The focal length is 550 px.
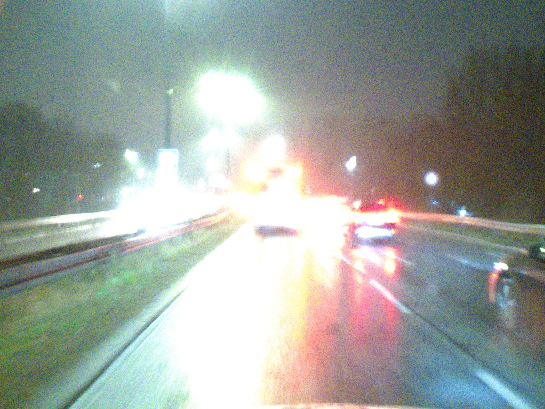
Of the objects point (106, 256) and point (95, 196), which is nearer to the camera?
point (106, 256)

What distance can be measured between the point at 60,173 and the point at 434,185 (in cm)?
2653

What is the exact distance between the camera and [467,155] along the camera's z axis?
3689 cm

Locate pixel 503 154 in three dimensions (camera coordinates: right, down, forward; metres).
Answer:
(13.83, -2.84, 32.32)

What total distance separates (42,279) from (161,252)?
7.08 metres

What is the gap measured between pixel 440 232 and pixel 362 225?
9.70 meters

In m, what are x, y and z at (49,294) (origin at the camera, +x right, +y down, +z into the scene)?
(-2.98, 1.15, 7.52)

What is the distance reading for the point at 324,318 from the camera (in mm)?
7530

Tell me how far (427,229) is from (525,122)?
7929mm

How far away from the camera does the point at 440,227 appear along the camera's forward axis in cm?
3059

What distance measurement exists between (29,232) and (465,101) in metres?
46.7

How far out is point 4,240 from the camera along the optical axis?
26.8m

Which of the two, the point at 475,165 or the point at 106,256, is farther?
the point at 475,165

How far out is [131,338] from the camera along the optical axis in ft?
20.7

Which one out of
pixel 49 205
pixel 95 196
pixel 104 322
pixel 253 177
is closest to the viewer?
pixel 104 322

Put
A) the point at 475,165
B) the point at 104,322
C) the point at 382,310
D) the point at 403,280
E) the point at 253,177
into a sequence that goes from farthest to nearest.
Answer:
the point at 475,165 → the point at 253,177 → the point at 403,280 → the point at 382,310 → the point at 104,322

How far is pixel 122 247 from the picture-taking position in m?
10.5

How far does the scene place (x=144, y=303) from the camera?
8.43 meters

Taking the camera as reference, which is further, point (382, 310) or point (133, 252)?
point (133, 252)

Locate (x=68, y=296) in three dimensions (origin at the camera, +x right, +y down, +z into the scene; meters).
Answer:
(-2.79, 1.20, 7.67)

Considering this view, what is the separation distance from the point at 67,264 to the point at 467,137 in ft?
142

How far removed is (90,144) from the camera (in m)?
60.4

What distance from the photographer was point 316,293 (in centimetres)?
955
